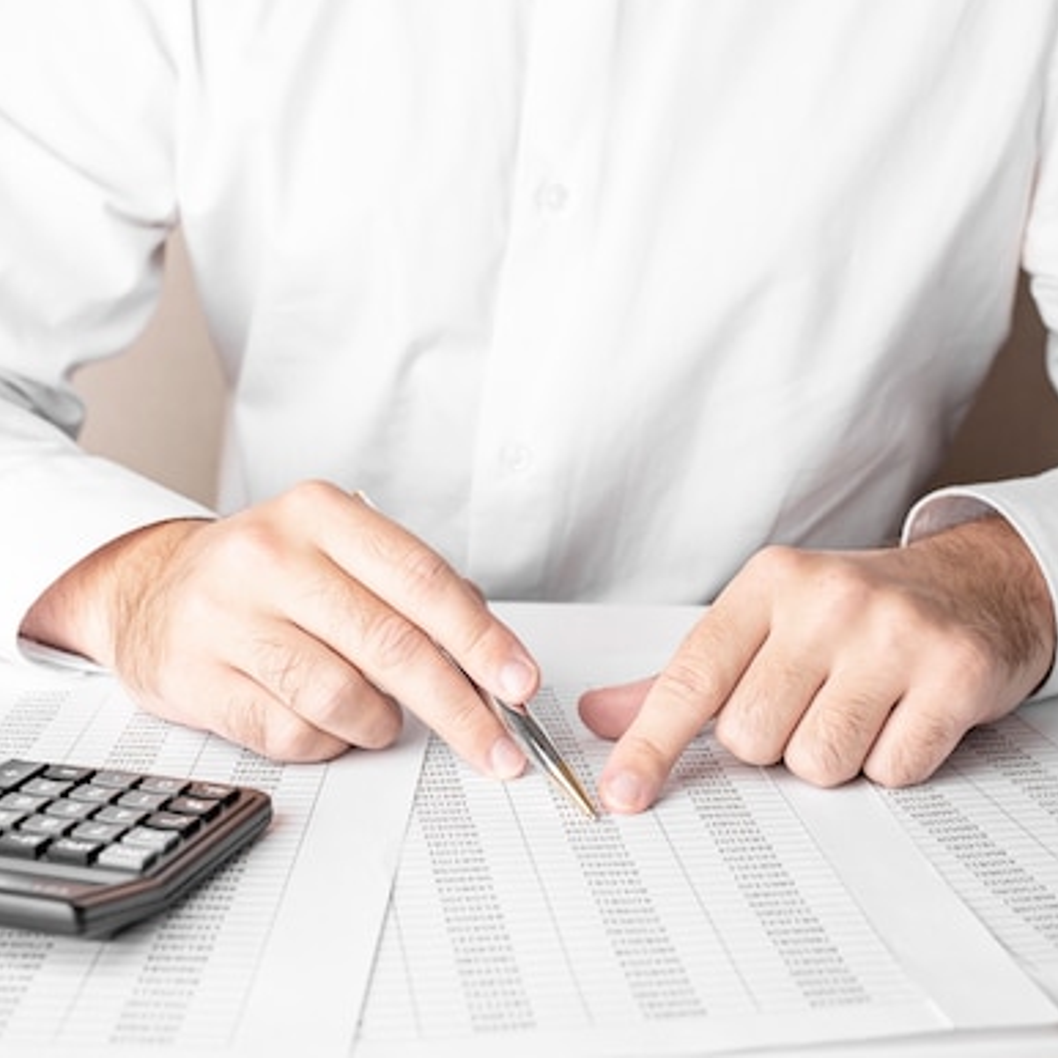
How far is the black calculator seen at (x=42, y=848) away from the silver pen seen at (x=524, y=727)? In inches, please.

7.3 inches

The black calculator and pixel (x=176, y=724): which is further from the camera?

Pixel (x=176, y=724)

Check: pixel (x=757, y=604) nearer than 29 inches to camera? Write 1 for yes and 0 for no.

0

Which has the larger distance to the camera, pixel (x=1018, y=204) or pixel (x=804, y=892)?

Pixel (x=1018, y=204)

